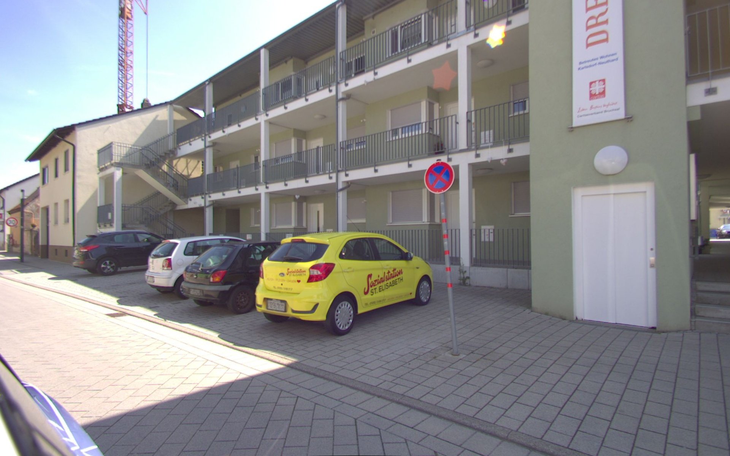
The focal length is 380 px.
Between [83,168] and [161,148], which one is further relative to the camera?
[161,148]

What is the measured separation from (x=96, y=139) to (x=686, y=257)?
82.9 ft

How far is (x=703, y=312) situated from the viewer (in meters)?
5.56

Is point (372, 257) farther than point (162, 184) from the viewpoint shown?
No

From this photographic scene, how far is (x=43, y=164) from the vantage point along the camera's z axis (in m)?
27.3

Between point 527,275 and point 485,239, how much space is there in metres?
3.16

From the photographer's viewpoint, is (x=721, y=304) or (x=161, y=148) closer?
(x=721, y=304)

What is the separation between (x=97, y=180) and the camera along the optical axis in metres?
20.9

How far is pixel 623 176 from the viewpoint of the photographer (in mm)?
6004

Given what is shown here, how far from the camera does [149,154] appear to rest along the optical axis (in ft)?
65.3

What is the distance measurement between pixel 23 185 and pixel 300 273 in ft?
185

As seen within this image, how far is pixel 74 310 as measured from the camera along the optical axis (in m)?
8.67

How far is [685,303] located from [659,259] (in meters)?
0.71

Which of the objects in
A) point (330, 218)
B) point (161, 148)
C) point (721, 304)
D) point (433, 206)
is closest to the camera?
point (721, 304)

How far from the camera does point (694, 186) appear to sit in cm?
547

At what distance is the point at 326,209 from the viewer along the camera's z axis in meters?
17.0

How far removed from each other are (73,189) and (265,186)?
12.6 meters

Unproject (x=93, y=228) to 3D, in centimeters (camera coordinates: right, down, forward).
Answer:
(-1459, 11, 2082)

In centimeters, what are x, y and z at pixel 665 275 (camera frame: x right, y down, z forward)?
(456, 70, 564)

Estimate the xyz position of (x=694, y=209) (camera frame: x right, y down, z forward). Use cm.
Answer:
(478, -24, 541)

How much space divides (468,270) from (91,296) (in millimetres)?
10340

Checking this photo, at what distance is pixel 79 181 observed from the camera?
67.0 feet

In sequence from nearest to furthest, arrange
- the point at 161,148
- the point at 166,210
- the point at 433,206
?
the point at 433,206 → the point at 166,210 → the point at 161,148
